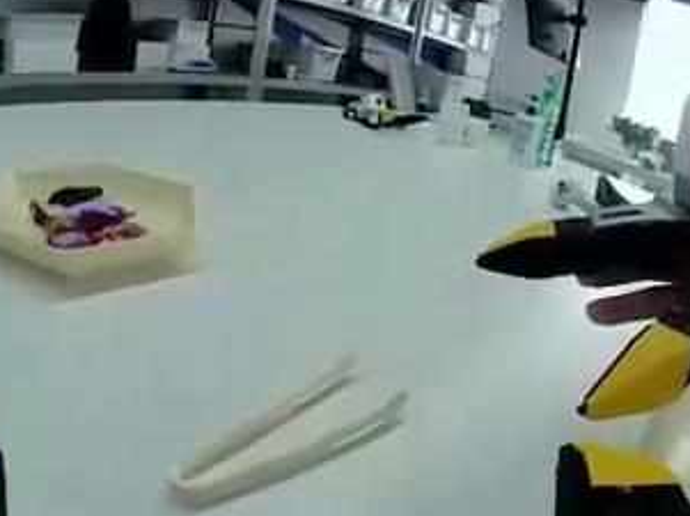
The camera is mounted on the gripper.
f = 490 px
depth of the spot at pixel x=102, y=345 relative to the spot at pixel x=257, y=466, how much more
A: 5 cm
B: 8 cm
A
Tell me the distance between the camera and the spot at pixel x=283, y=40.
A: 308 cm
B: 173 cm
A
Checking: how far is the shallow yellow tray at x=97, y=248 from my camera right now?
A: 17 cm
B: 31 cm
B
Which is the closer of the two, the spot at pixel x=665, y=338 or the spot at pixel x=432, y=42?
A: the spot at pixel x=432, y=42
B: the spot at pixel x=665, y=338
B
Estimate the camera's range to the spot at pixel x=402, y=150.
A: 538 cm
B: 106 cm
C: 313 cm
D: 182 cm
B
